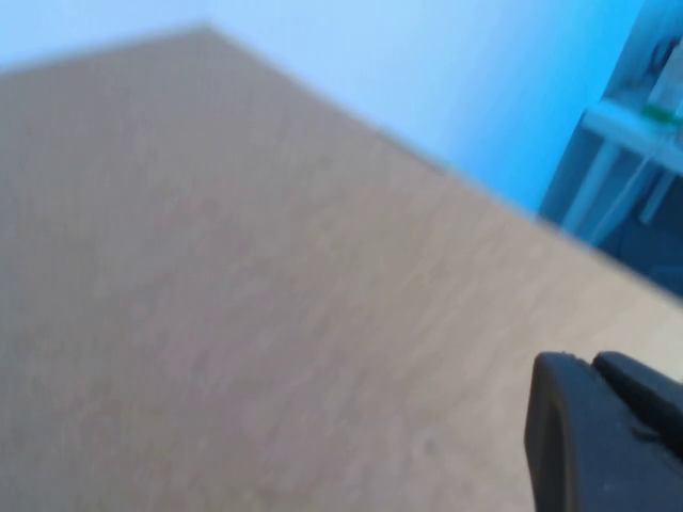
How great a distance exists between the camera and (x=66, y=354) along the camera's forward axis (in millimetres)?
237

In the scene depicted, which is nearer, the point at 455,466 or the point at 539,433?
the point at 539,433

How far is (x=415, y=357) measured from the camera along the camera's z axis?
0.823 ft

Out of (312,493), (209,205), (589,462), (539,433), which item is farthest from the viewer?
(209,205)

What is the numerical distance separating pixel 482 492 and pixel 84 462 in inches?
4.99

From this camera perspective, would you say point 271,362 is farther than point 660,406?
Yes

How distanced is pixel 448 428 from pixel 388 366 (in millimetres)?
33

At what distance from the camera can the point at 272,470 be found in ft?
0.689

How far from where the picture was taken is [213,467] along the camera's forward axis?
209 millimetres

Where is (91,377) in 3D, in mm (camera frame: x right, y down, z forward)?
(-89, 41, 230)

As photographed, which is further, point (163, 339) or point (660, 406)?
point (163, 339)

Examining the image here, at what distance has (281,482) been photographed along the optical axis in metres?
0.207

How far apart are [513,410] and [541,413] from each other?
13.4cm

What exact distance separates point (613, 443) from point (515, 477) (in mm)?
142

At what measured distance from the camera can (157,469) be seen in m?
0.206

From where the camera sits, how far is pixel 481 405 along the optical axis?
0.776 ft

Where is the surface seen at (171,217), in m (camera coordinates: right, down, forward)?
(-0.080, -0.021, 0.303)

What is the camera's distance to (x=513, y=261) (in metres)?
0.301

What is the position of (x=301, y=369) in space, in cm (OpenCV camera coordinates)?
(-1.6, 4.0, 24.2)

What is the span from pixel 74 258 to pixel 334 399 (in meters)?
0.128

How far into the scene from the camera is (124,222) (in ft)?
0.974

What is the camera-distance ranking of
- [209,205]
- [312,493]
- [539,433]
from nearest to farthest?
[539,433], [312,493], [209,205]

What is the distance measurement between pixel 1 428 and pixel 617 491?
0.200 meters
